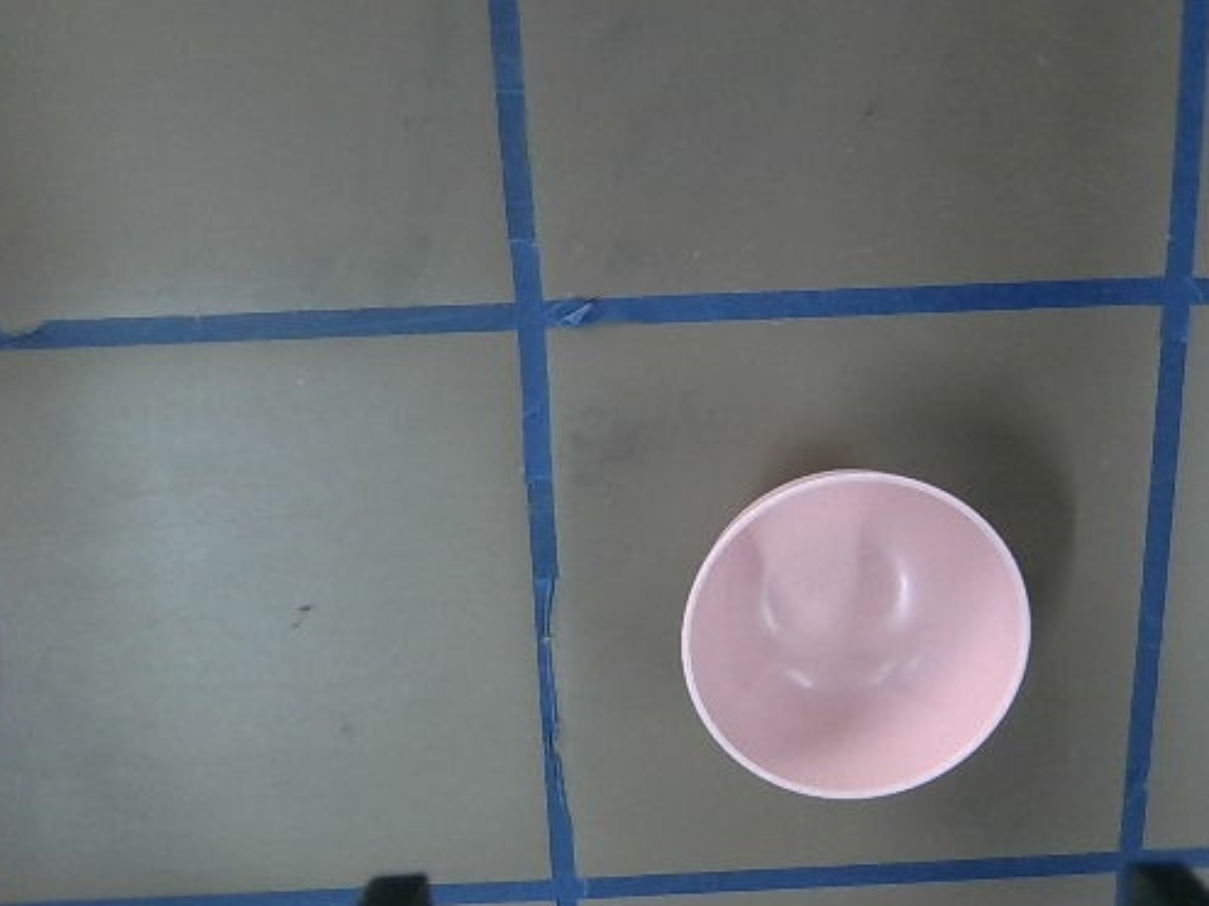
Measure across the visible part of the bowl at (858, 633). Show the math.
True size ≈ 11.9 cm
Edges: (780, 787), (931, 486)
Size in the image = √((931 − 780)² + (787 − 486)²) = 337 px
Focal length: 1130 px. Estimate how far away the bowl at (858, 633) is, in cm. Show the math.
Depth = focal length × true size ÷ size in the image = 1130 × 11.9 ÷ 337 = 39.9 cm
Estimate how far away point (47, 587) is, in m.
0.429
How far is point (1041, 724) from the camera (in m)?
0.459
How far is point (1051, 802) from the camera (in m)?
0.468
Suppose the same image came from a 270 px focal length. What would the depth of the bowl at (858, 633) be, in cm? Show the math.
Depth = focal length × true size ÷ size in the image = 270 × 11.9 ÷ 337 = 9.5 cm
